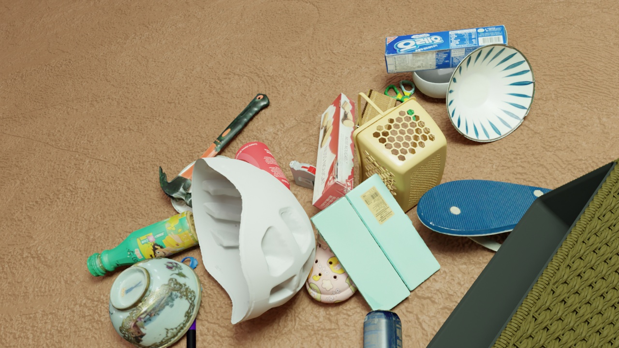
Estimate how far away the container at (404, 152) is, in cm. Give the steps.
Edges: (404, 101), (404, 211)
Actual size across the view ≈ 19.1 cm
Size in the image = 211 − 101 = 110 px
Focal length ≈ 440 px
Depth = focal length × actual size ÷ size in the image = 440 × 19.1 ÷ 110 = 76.4 cm
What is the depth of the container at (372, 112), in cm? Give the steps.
Edges: (355, 130), (398, 102)
Actual size across the view ≈ 10.3 cm
Size in the image = √((398 − 355)² + (130 − 102)²) = 51 px
Depth = focal length × actual size ÷ size in the image = 440 × 10.3 ÷ 51 = 88.9 cm
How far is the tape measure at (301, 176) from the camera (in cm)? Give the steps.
Edges: (289, 162), (313, 189)
Actual size across the view ≈ 6.8 cm
Size in the image = √((313 − 289)² + (189 − 162)²) = 36 px
Depth = focal length × actual size ÷ size in the image = 440 × 6.8 ÷ 36 = 83.1 cm
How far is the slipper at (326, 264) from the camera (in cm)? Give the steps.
Edges: (314, 225), (356, 290)
Actual size across the view ≈ 13.0 cm
Size in the image = √((356 − 314)² + (290 − 225)²) = 77 px
Depth = focal length × actual size ÷ size in the image = 440 × 13.0 ÷ 77 = 74.3 cm
